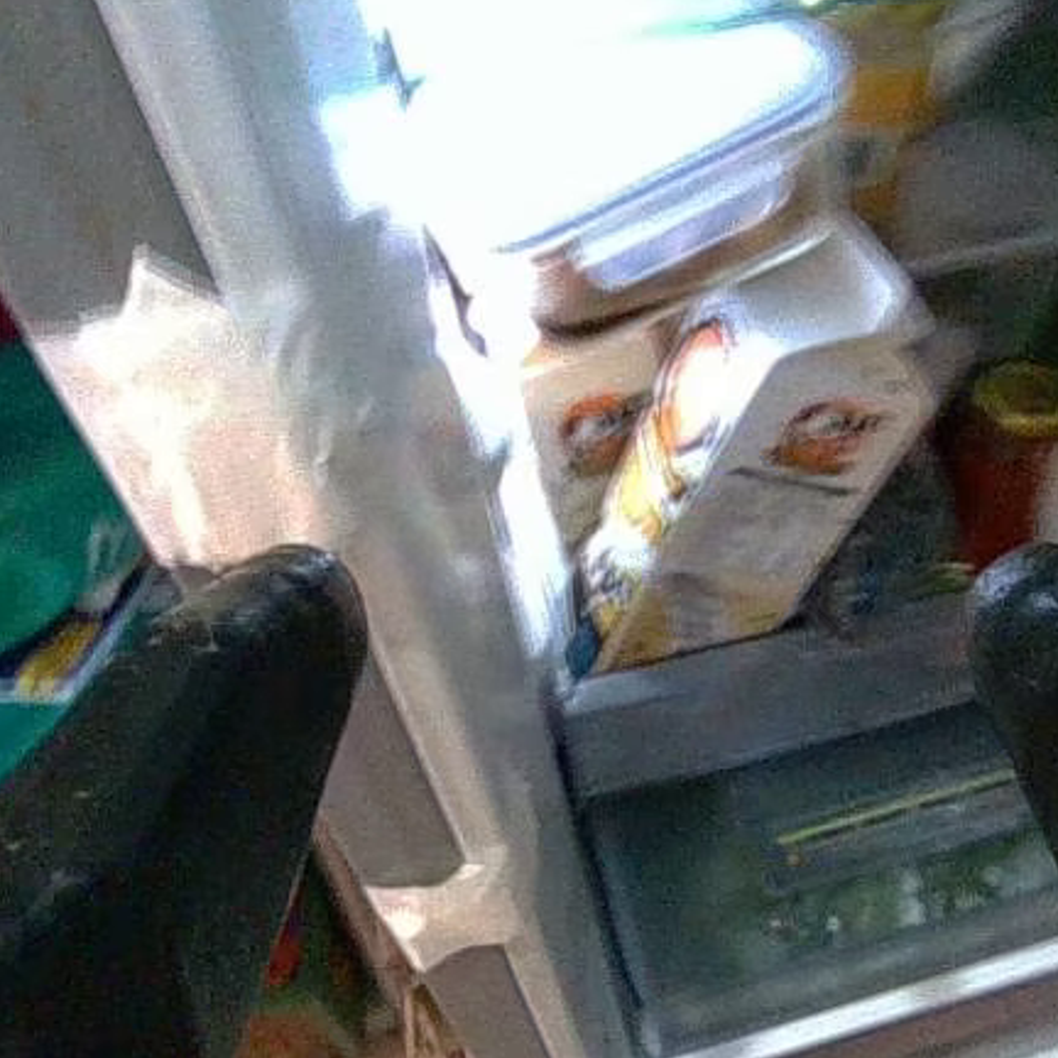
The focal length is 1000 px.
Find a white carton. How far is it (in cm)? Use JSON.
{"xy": [789, 405], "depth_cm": 33.0}
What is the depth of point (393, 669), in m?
0.166
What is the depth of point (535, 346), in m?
0.342
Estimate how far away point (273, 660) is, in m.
0.080
